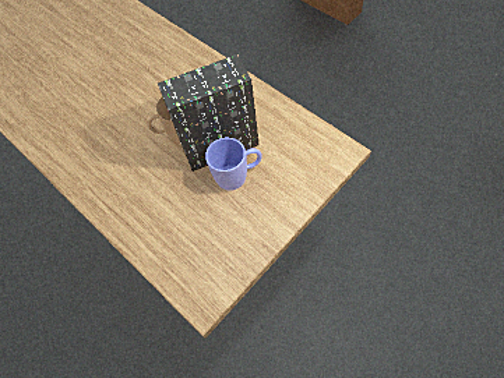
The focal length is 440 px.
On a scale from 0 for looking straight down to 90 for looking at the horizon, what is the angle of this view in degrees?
28

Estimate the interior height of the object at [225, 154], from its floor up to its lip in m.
0.094

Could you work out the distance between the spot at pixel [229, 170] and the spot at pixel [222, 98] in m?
0.145

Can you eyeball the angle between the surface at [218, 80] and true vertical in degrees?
90

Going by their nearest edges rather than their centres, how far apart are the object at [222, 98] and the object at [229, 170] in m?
0.010

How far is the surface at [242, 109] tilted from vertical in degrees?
0

